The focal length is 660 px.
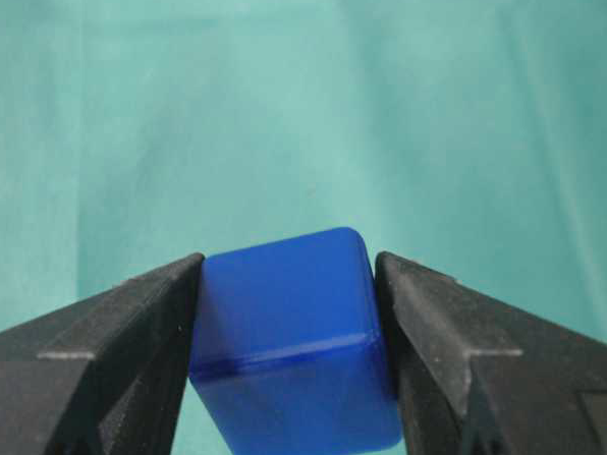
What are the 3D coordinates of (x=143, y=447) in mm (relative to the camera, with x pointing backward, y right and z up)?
(-116, -28, -39)

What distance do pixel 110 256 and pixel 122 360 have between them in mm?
234

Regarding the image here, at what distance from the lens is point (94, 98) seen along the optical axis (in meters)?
0.346

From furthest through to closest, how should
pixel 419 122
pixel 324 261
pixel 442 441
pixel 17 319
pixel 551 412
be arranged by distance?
pixel 419 122, pixel 17 319, pixel 324 261, pixel 442 441, pixel 551 412

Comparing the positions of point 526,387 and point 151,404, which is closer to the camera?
point 526,387

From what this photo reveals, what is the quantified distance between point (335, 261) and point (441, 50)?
0.822 ft

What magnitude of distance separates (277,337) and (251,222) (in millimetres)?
204

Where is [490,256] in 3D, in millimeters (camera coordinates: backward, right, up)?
(-327, 92, -14)

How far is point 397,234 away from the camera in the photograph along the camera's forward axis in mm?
329

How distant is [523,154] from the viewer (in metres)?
0.343

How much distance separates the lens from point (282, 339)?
0.415 ft

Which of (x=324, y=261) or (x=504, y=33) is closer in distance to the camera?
(x=324, y=261)

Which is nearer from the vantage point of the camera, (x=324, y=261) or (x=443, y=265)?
(x=324, y=261)

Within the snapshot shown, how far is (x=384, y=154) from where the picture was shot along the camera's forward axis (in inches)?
13.44

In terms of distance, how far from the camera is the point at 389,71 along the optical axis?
0.355 meters

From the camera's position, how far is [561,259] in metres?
0.328

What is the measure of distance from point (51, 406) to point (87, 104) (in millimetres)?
291

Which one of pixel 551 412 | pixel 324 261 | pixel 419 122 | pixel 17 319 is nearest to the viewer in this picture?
pixel 551 412

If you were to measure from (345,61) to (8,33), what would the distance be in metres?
0.181

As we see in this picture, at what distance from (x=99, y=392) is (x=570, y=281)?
283mm

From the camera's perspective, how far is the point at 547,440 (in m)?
0.078

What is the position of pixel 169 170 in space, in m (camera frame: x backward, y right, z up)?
(-0.335, -0.068, 0.029)

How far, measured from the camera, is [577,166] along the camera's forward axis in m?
0.342
